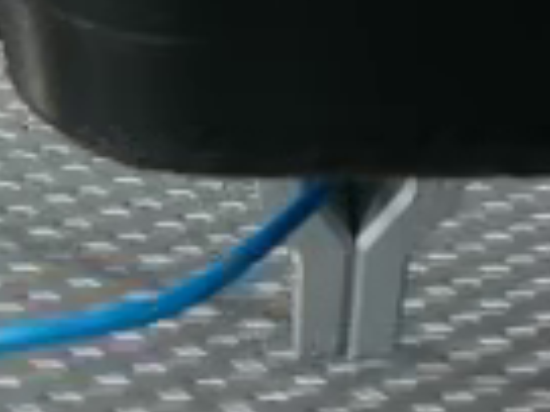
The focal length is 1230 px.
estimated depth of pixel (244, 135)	9.3 cm
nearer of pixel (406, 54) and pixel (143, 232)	pixel (406, 54)
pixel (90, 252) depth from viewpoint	41.8 cm
